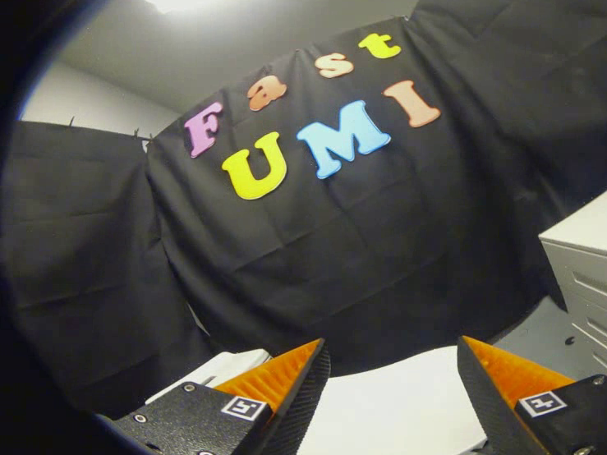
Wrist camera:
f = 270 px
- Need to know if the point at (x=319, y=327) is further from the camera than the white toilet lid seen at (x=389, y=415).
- Yes
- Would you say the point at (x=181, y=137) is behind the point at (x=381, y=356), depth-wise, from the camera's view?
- Yes
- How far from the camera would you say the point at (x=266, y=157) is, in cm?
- 116.9 cm
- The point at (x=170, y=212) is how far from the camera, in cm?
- 123.4 cm
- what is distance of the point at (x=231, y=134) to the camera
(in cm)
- 121.7 cm
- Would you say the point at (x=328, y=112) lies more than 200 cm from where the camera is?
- No
